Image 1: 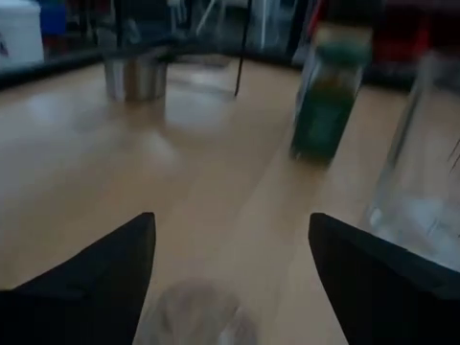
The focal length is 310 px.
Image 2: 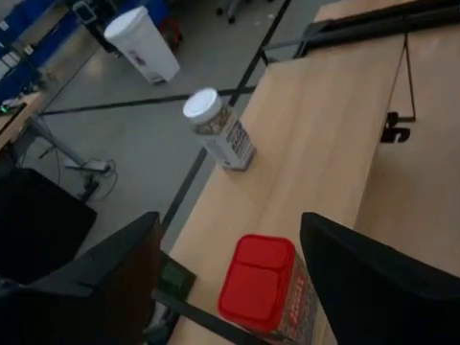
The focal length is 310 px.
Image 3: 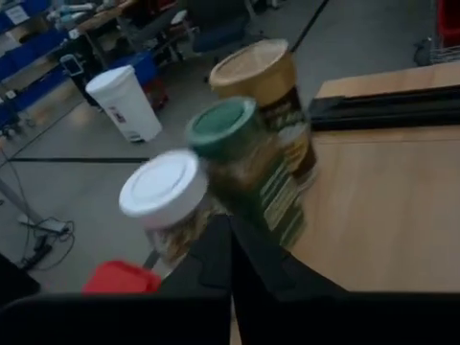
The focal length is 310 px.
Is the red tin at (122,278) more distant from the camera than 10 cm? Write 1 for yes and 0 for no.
1
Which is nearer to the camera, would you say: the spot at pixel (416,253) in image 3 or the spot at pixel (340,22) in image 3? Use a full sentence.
Between the spot at pixel (416,253) in image 3 and the spot at pixel (340,22) in image 3, the one more in the foreground is the spot at pixel (416,253) in image 3.
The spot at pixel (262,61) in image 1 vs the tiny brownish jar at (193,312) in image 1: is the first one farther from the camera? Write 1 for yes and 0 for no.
1
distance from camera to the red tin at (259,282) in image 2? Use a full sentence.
The camera depth at the red tin at (259,282) in image 2 is 21.7 cm.
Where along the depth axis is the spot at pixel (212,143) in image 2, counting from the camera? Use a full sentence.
The photo places the spot at pixel (212,143) in image 2 at a depth of 37.2 cm.
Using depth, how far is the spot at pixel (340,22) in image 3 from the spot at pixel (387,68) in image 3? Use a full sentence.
The spot at pixel (340,22) in image 3 and the spot at pixel (387,68) in image 3 are 119.1 cm apart.
